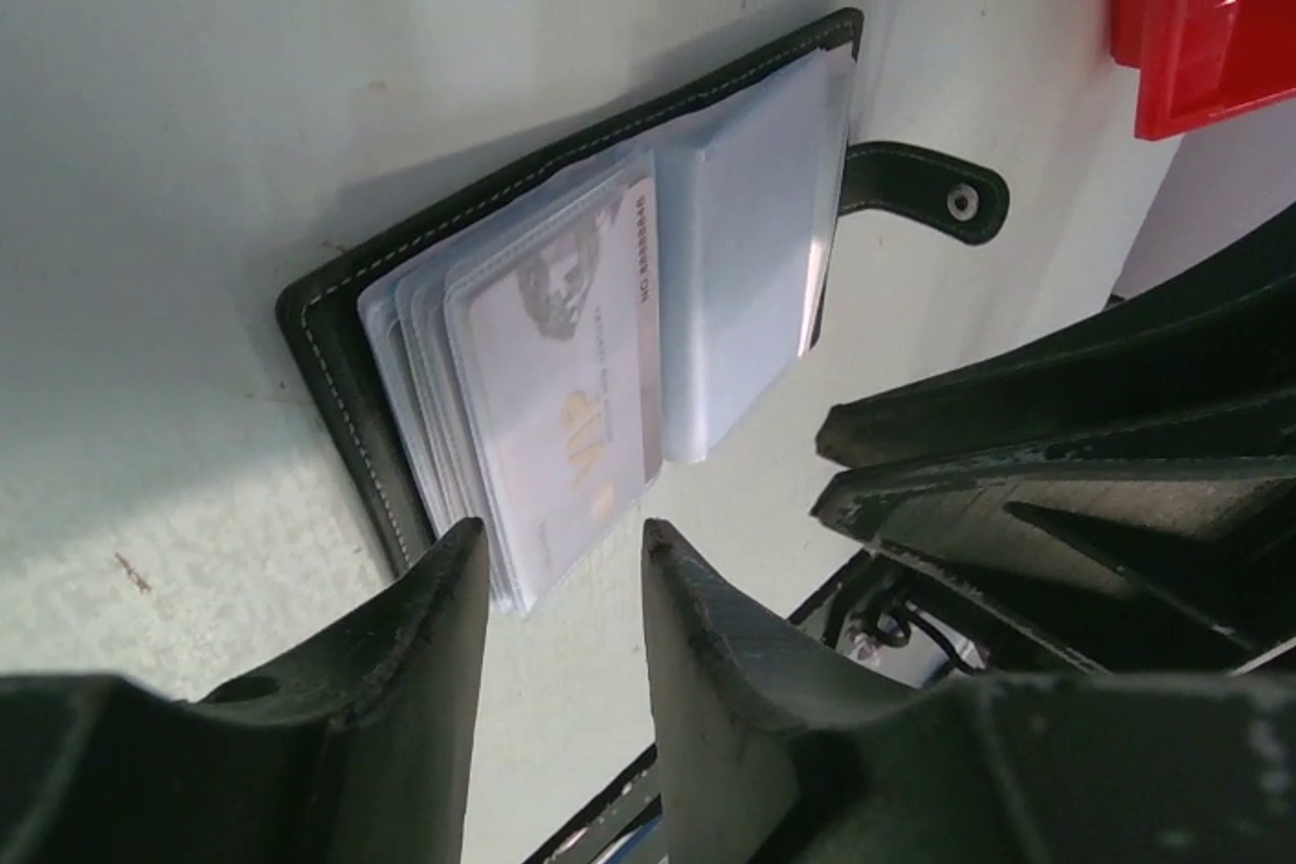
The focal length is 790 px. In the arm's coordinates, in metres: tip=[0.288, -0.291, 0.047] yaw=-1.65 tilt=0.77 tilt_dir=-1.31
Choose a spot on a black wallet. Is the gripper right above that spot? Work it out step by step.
Black wallet: at (335, 365)
Where the gripper would land: (497, 487)
Gap right in the picture: about -0.024 m
Gap up in the picture: about 0.034 m
Picture right, in the arm's axes = (cos(yaw), sin(yaw)) = (cos(-1.65), sin(-1.65)) = (-0.079, -0.997)
Picture up, in the arm's axes = (-sin(yaw), cos(yaw)) = (0.997, -0.079)
Move = gap right * picture right + gap up * picture up = -0.024 * (-0.079, -0.997) + 0.034 * (0.997, -0.079) = (0.036, 0.021) m
New position = tip + move = (0.288, -0.291) + (0.036, 0.021) = (0.324, -0.270) m
Distance to move = sqrt(0.036^2 + 0.021^2) = 0.042 m
Lined up (within 0.02 m)? 0.042 >= 0.02, so no
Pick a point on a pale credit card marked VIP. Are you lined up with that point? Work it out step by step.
Pale credit card marked VIP: at (571, 393)
Where the gripper would land: (497, 487)
Gap right in the picture: about 0.023 m
Gap up in the picture: about 0.012 m
Picture right, in the arm's axes = (cos(yaw), sin(yaw)) = (cos(-1.65), sin(-1.65)) = (-0.079, -0.997)
Picture up, in the arm's axes = (-sin(yaw), cos(yaw)) = (0.997, -0.079)
Move = gap right * picture right + gap up * picture up = 0.023 * (-0.079, -0.997) + 0.012 * (0.997, -0.079) = (0.010, -0.024) m
New position = tip + move = (0.288, -0.291) + (0.010, -0.024) = (0.298, -0.315) m
Distance to move = sqrt(0.010^2 + (-0.024)^2) = 0.026 m
Lined up (within 0.02 m)? 0.026 >= 0.02, so no
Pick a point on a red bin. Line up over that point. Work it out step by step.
Red bin: at (1223, 55)
Where the gripper would land: (497, 487)
Gap right in the picture: about 0.328 m
Gap up in the picture: about 0.043 m
Picture right, in the arm's axes = (cos(yaw), sin(yaw)) = (cos(-1.65), sin(-1.65)) = (-0.079, -0.997)
Picture up, in the arm's axes = (-sin(yaw), cos(yaw)) = (0.997, -0.079)
Move = gap right * picture right + gap up * picture up = 0.328 * (-0.079, -0.997) + 0.043 * (0.997, -0.079) = (0.017, -0.330) m
New position = tip + move = (0.288, -0.291) + (0.017, -0.330) = (0.305, -0.621) m
Distance to move = sqrt(0.017^2 + (-0.330)^2) = 0.330 m
Lined up already (within 0.02 m)? 0.330 >= 0.02, so no
